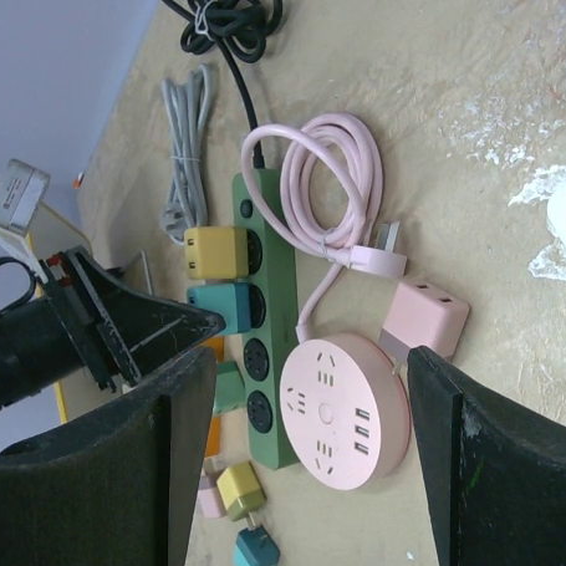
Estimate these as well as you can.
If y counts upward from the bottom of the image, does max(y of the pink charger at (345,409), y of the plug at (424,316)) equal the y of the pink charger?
no
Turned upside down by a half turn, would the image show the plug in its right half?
no
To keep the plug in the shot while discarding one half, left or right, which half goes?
left
